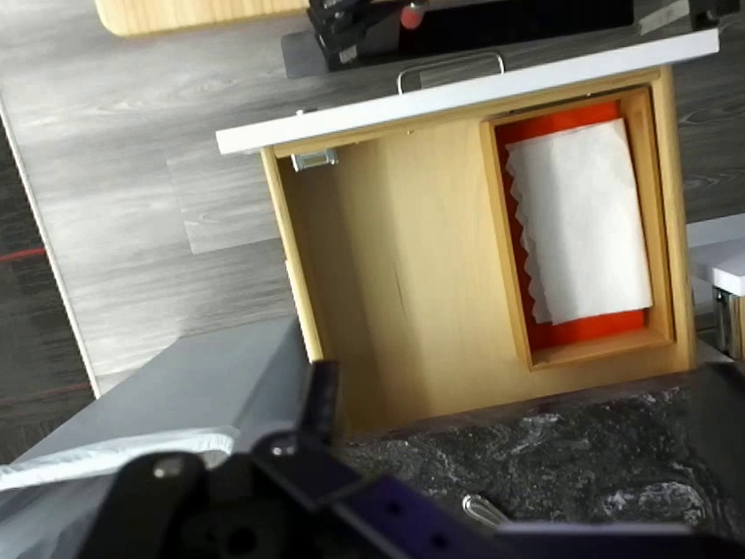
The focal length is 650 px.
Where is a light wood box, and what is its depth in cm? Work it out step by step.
Position in the image: (391, 220)
Opposite edges: (294, 293), (684, 215)
Size in the image = √((684 - 294)² + (293 - 215)²) = 398 px
Actual size ≈ 38.6 cm
Depth = focal length · actual size / size in the image = 650 · 38.6 / 398 = 63.0 cm
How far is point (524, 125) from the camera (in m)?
0.651
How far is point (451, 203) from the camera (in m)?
0.686
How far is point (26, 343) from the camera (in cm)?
148.0
